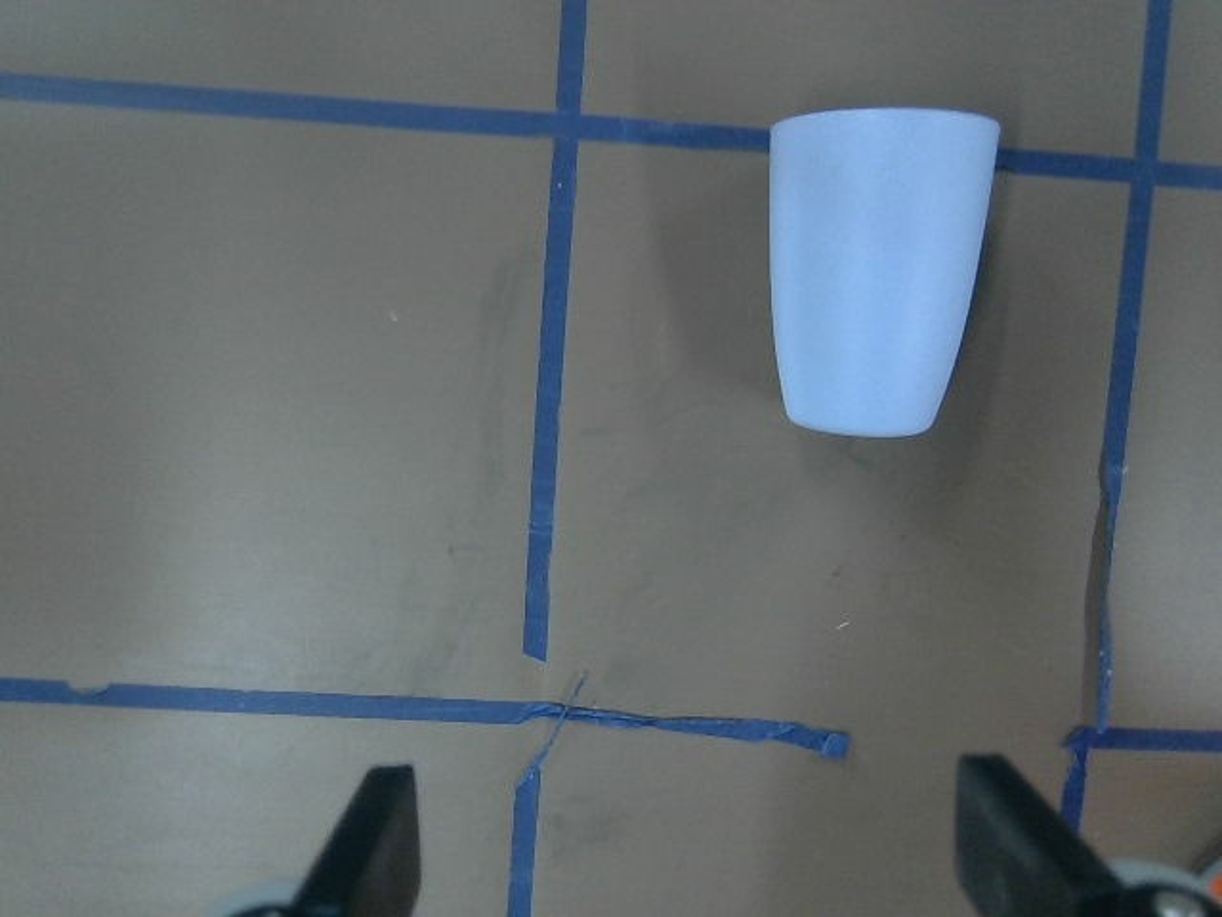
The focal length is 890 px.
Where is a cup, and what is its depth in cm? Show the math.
Location: (875, 190)
Edge pixels: (884, 109), (884, 436)
Span in pixels = 436 - 109 = 327 px
True span ≈ 10.9 cm
Depth = focal length · true span / span in pixels = 890 · 10.9 / 327 = 29.7 cm
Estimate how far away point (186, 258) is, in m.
0.35
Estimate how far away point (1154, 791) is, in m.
0.39
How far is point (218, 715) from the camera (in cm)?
36.7
